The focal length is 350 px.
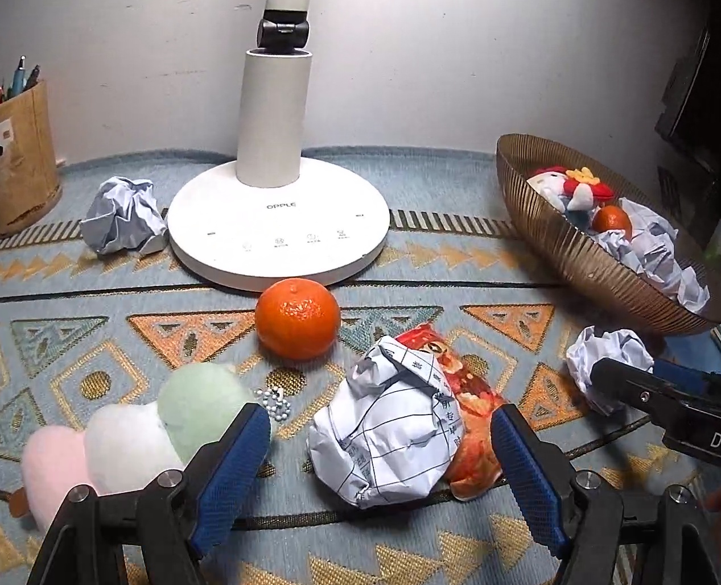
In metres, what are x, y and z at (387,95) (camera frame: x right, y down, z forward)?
(0.023, -0.183, 0.287)

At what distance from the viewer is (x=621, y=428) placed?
16.4cm

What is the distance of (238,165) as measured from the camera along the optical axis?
0.242m

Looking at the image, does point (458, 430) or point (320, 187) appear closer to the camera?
point (458, 430)

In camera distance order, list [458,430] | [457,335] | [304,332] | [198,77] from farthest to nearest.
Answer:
[198,77]
[457,335]
[304,332]
[458,430]

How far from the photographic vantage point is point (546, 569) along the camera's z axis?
0.103 metres

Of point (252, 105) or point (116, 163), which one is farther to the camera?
point (116, 163)

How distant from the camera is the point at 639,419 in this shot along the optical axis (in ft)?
0.557

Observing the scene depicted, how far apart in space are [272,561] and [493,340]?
16.9 cm

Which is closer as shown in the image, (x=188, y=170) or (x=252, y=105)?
(x=252, y=105)

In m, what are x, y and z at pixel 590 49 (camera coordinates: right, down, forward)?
(0.244, -0.275, 0.250)

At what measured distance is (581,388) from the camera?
0.542ft

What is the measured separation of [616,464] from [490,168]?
1.032 feet

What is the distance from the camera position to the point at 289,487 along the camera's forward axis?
0.123 meters

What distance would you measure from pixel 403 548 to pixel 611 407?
0.142 m

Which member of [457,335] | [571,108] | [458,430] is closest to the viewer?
[458,430]

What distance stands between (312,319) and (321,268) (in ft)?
0.160

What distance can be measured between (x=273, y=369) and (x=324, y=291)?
1.76 inches

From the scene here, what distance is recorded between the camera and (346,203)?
0.805 ft

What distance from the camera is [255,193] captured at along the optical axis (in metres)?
0.239

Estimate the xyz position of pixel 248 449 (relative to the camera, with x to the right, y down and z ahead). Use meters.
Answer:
(-0.035, 0.048, 0.097)

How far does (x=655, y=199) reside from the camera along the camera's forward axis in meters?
0.409
